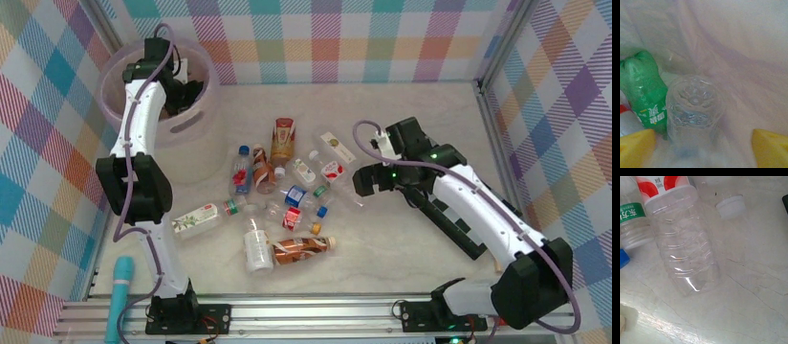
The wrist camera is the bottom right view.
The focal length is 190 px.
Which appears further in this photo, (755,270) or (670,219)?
(755,270)

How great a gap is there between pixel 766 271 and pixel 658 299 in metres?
0.145

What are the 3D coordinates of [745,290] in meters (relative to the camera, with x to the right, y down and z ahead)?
(0.052, 0.038, 0.244)

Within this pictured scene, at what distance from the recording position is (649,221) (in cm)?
22.7

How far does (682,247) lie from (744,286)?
9.2 centimetres

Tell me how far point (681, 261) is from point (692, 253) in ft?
0.057

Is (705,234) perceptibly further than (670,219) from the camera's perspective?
Yes

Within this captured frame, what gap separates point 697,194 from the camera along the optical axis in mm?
208

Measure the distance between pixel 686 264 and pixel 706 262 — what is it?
0.026m

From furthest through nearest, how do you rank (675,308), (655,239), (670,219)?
(675,308), (655,239), (670,219)

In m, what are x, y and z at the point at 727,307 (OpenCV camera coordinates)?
(0.029, 0.060, 0.248)

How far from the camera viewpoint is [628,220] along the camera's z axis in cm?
22.0

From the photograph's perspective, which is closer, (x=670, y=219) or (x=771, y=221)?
(x=670, y=219)

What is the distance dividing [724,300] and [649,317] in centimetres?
10.5

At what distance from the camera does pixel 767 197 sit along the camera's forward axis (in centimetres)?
23.6

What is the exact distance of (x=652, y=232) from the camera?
23.2 centimetres

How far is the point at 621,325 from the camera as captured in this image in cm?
25.1

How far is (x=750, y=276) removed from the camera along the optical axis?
24.2 cm

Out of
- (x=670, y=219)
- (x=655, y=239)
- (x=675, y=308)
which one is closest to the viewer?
(x=670, y=219)

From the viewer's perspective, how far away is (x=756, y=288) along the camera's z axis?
24.2cm

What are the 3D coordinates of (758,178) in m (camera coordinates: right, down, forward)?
(0.068, -0.103, 0.237)

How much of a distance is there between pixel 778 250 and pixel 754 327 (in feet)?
0.326

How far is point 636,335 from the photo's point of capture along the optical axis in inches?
10.45
